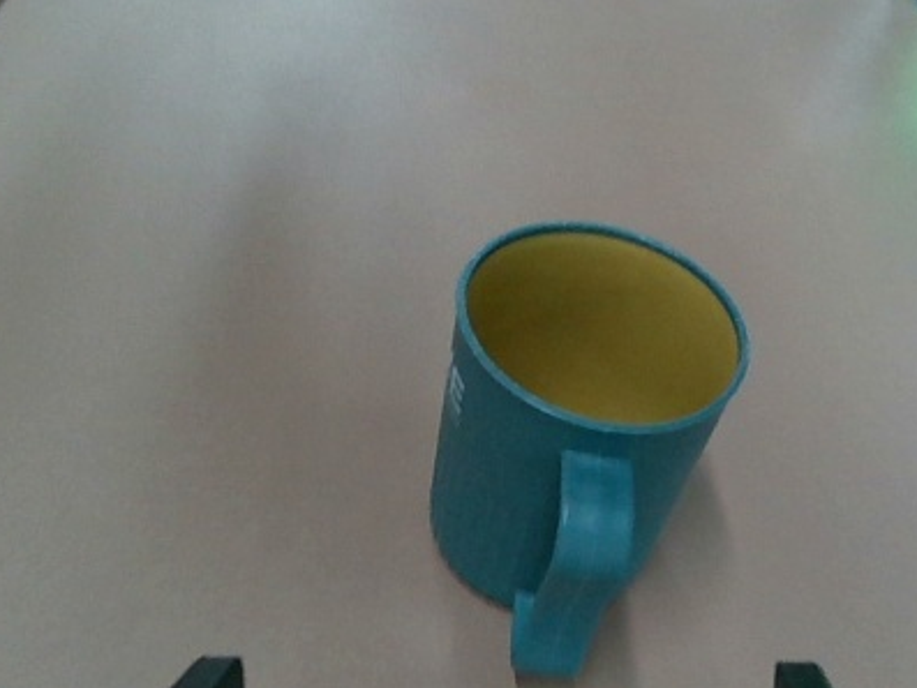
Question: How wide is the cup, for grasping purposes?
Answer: 2.7 inches

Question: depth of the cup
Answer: 8.1 inches

